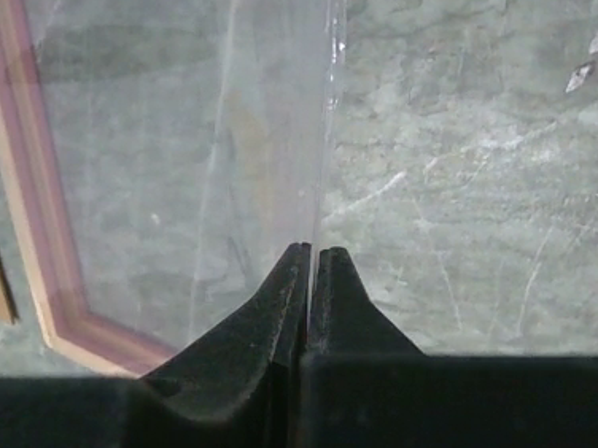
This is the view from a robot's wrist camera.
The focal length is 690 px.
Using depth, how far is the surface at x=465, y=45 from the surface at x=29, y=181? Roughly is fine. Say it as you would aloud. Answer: twenty-seven centimetres
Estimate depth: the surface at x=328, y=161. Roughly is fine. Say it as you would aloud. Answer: twenty-seven centimetres
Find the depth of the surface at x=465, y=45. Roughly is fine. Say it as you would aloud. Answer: twenty-two centimetres
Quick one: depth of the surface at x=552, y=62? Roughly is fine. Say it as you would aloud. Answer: twenty centimetres
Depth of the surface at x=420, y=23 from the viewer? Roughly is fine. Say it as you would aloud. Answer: twenty-two centimetres
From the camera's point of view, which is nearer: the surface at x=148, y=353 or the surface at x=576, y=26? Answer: the surface at x=576, y=26
